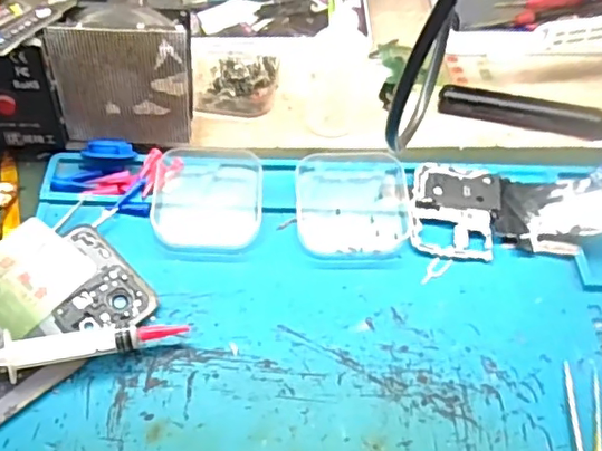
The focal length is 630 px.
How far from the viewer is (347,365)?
0.323 meters

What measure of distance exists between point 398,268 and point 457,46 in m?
0.216

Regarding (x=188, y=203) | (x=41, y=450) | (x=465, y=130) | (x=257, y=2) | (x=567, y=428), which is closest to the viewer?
(x=41, y=450)

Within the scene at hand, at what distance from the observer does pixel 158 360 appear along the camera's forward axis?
0.313 metres

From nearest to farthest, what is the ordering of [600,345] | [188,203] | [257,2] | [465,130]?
[600,345], [188,203], [465,130], [257,2]

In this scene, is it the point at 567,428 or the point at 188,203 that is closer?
the point at 567,428

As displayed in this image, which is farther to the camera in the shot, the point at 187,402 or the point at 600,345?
the point at 600,345

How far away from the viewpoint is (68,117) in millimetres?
386

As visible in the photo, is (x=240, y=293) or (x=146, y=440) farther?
(x=240, y=293)

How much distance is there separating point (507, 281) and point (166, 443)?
0.660 ft

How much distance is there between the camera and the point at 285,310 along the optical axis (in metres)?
0.340

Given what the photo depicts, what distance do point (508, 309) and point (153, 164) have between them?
217 mm

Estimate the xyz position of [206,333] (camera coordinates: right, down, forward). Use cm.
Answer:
(-5.1, 5.7, 32.6)

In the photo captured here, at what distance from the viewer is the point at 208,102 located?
445 mm

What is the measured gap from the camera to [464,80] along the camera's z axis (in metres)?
0.477

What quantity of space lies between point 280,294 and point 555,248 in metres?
0.154

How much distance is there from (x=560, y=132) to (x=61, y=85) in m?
0.318

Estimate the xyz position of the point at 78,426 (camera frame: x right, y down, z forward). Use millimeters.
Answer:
(-107, 97, 286)

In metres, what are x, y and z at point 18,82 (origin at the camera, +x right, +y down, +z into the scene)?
(-0.164, -0.083, 0.354)

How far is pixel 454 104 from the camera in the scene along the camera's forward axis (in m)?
0.456

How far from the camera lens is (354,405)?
308mm

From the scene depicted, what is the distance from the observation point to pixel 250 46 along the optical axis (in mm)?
487
